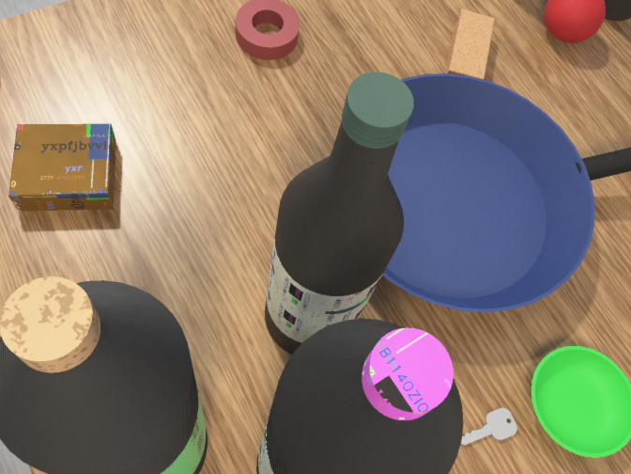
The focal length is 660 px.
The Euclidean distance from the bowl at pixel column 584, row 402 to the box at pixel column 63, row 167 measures 48.2 cm.
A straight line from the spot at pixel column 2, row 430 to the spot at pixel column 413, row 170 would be 44.4 cm long.
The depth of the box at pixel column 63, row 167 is 56.4 cm.
